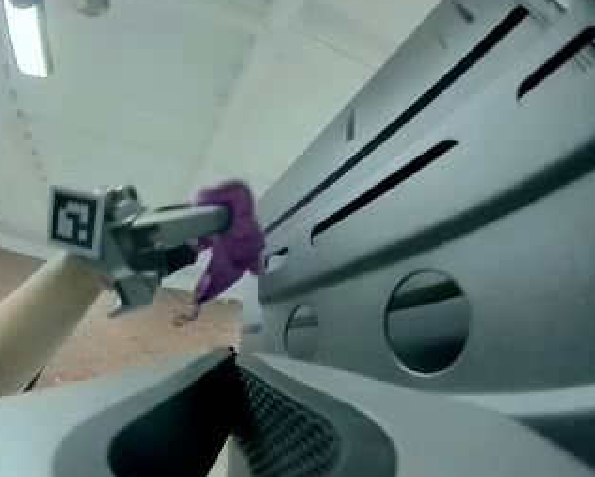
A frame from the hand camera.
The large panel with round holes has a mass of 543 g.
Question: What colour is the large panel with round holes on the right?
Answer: Grey

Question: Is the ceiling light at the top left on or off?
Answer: On

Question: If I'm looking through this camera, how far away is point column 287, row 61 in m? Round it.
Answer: 1.4

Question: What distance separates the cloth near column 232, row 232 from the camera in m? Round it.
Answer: 0.3

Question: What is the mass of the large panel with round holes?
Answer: The panel has a mass of 543 g.

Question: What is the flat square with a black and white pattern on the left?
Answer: A printed visual marker

